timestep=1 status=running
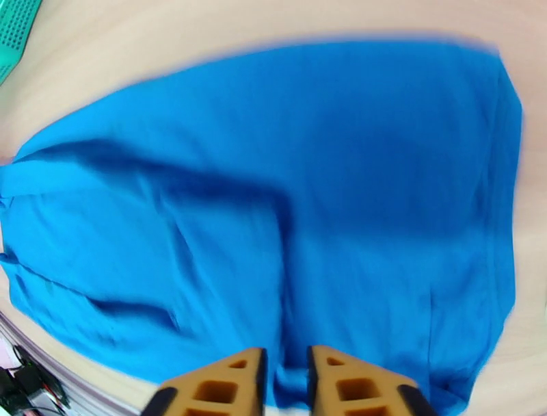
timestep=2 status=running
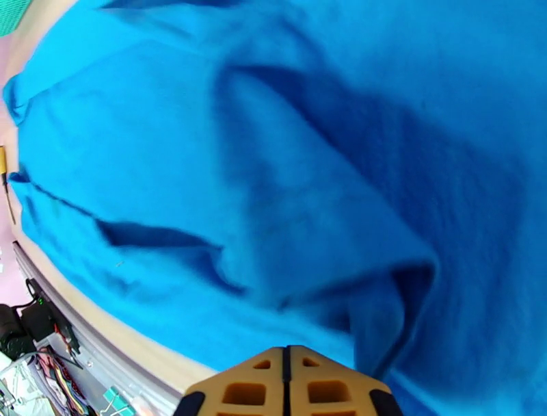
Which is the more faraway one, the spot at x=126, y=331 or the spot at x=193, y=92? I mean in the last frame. The spot at x=126, y=331 is further.
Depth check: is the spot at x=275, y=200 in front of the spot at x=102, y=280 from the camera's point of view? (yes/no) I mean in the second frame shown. yes
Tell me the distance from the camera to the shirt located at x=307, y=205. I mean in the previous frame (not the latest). The camera is 16.4 centimeters from the shirt located at x=307, y=205.
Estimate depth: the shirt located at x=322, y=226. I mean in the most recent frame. 9.2 centimeters or so.
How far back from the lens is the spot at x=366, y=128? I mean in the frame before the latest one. Close to 15.2 centimeters.
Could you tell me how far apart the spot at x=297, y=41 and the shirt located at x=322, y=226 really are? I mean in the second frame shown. Best guess: 6.4 centimeters.
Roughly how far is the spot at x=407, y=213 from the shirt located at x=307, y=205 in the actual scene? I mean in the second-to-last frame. About 5.8 centimeters apart.
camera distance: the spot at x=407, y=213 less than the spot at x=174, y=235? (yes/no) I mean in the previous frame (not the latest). yes
